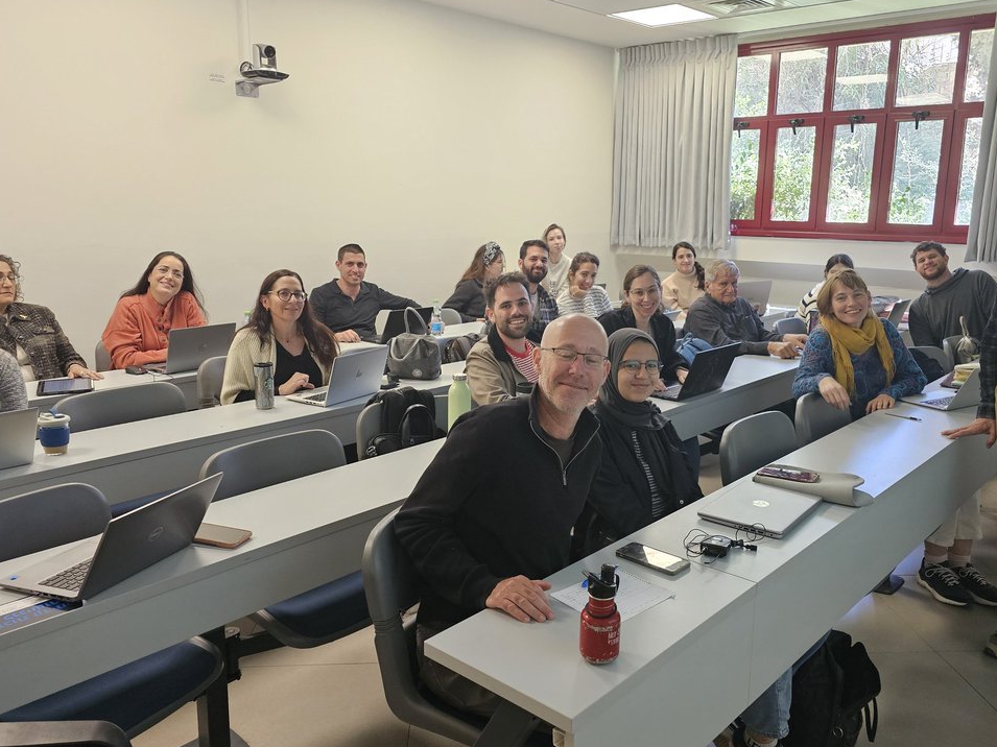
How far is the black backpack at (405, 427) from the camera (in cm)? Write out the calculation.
Edges: (357, 456), (444, 431)
Real span ~ 33.9 cm
Apparent span = sqrt((444 - 357)**2 + (456 - 431)**2) = 91 px
Focal length ~ 820 px
Distance = focal length * real span / apparent span = 820 * 33.9 / 91 = 305.5 cm
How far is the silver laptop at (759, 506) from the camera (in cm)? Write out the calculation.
Edges: (698, 515), (820, 500)
Real span ~ 32.4 cm
Apparent span = sqrt((820 - 698)**2 + (515 - 500)**2) = 123 px
Distance = focal length * real span / apparent span = 820 * 32.4 / 123 = 216.0 cm
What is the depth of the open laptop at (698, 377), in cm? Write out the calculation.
Edges: (657, 395), (739, 344)
Real span ~ 43.4 cm
Apparent span = sqrt((739 - 657)**2 + (395 - 344)**2) = 97 px
Distance = focal length * real span / apparent span = 820 * 43.4 / 97 = 366.9 cm
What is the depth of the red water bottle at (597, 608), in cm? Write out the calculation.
Edges: (604, 563), (604, 664)
Real span ~ 17.5 cm
Apparent span = 664 - 563 = 101 px
Distance = focal length * real span / apparent span = 820 * 17.5 / 101 = 142.1 cm
